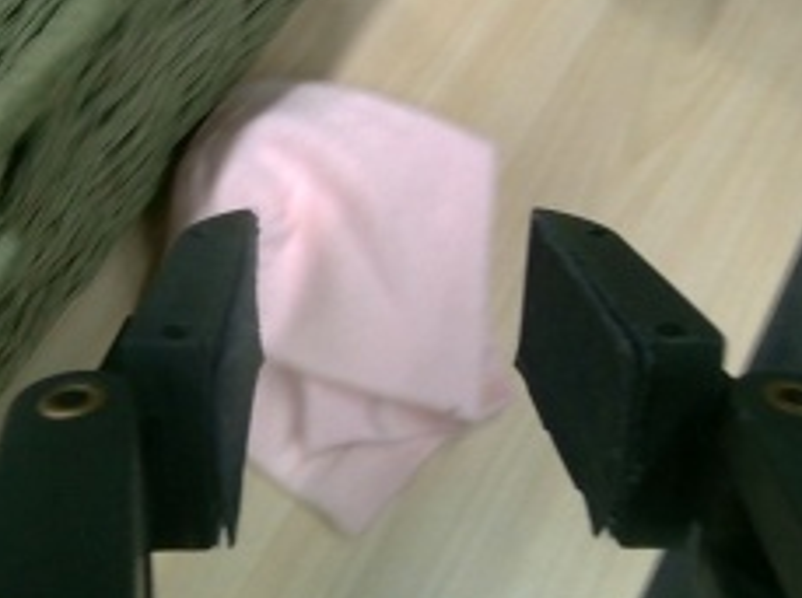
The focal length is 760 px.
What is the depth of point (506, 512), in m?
0.229
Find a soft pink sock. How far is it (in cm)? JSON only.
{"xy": [362, 180], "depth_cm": 24.1}
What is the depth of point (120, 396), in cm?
7.0
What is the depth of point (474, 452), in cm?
23.0
